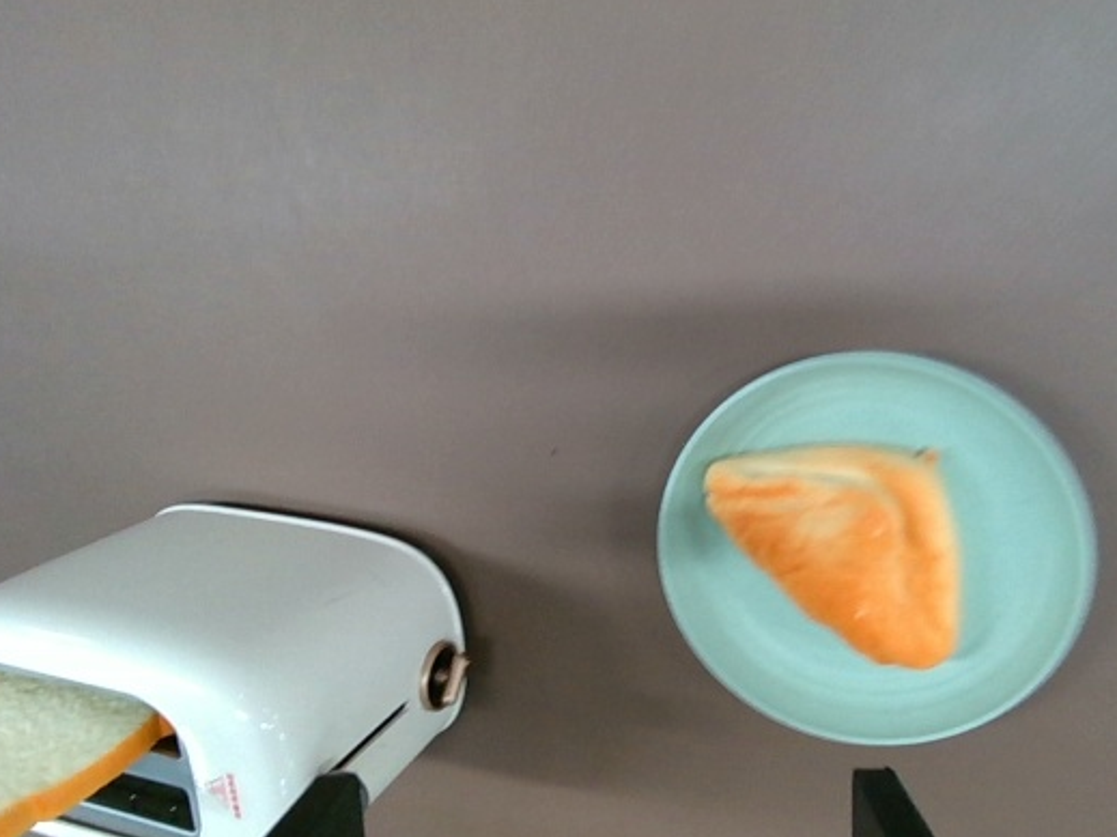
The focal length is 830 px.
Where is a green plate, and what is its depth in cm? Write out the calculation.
Position in the image: (1025, 521)
Edges: (659, 548), (1094, 548)
Apparent size = 1094 − 659 = 435 px
Physical size ≈ 20.2 cm
Depth = focal length × physical size ÷ apparent size = 830 × 20.2 ÷ 435 = 38.5 cm
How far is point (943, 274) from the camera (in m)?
0.36
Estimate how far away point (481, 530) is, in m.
0.47
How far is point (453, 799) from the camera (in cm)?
54.2
